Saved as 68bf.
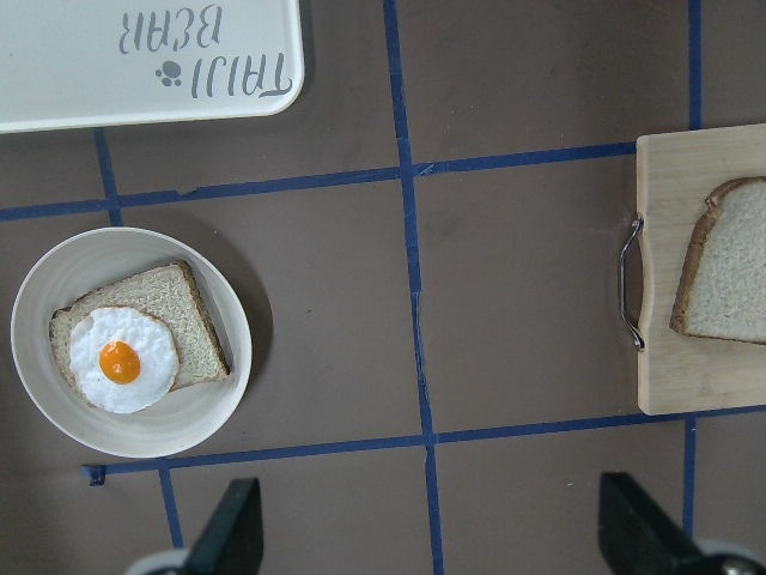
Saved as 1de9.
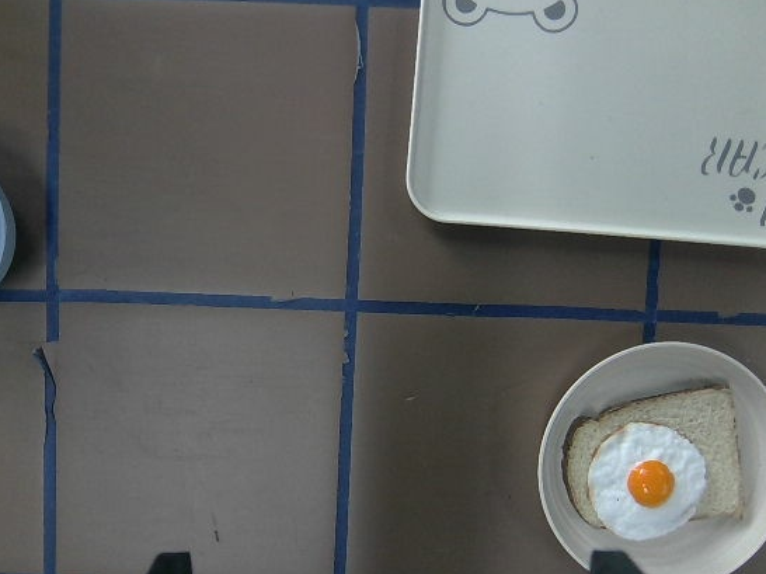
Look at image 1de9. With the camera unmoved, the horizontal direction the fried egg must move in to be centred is left.
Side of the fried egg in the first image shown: left.
